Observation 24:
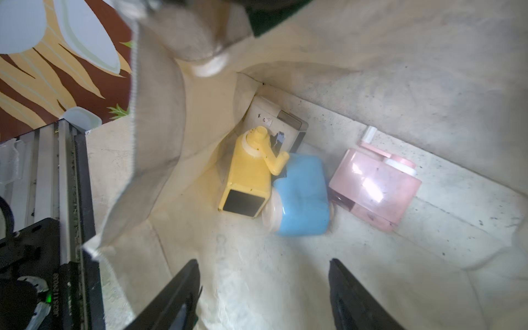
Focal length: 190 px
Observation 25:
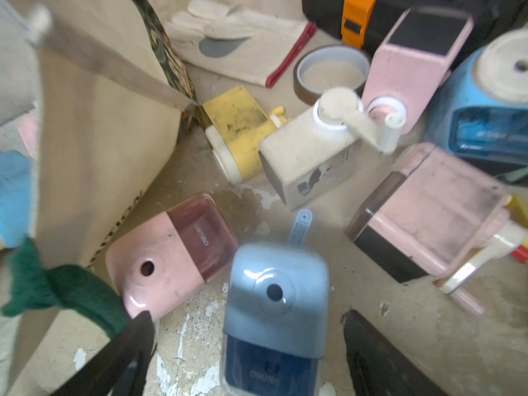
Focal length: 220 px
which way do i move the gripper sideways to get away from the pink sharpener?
right
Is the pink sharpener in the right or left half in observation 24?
right
